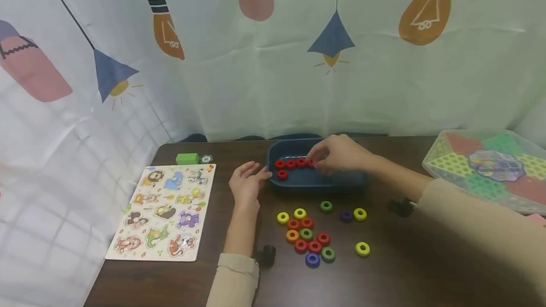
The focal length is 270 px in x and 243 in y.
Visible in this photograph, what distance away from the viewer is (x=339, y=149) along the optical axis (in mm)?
558

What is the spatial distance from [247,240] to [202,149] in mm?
424

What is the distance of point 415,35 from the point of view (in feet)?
1.85

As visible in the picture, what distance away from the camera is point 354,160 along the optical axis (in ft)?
1.76

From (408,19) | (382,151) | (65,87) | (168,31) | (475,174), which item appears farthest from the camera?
(382,151)

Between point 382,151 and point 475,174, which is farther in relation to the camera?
point 382,151

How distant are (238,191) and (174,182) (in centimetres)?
25.9

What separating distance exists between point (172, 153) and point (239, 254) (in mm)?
468

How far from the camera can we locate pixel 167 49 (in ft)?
2.10

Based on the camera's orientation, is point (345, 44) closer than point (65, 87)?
No

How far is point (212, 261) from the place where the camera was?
0.60 meters

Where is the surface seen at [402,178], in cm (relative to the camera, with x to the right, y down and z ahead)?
(22.0, 4.7, 49.5)

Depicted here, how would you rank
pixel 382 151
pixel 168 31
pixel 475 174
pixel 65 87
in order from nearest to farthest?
pixel 65 87 → pixel 168 31 → pixel 475 174 → pixel 382 151

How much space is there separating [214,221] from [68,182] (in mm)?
325

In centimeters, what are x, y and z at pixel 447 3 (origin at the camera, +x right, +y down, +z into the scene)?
(31.9, -30.8, 52.7)

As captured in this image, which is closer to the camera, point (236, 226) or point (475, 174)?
point (236, 226)

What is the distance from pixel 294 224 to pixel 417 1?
1.782ft

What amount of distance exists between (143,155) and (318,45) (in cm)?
58.6

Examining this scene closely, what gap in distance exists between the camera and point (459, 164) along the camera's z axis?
2.303 feet

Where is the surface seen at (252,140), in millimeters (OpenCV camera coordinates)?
(-67, -49, 897)

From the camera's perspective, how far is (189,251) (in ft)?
2.01

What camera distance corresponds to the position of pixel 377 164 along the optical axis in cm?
51.6

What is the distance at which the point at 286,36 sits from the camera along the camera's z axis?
23.97 inches
